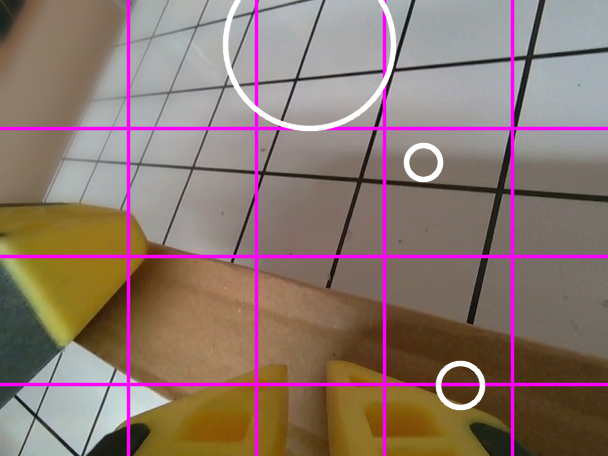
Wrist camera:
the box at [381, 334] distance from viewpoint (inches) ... 3.7
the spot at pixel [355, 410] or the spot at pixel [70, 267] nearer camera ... spot at pixel [355, 410]
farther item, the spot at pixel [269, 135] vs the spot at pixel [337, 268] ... spot at pixel [269, 135]
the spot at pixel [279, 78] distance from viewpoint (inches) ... 15.8
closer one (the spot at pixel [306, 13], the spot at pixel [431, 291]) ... spot at pixel [431, 291]
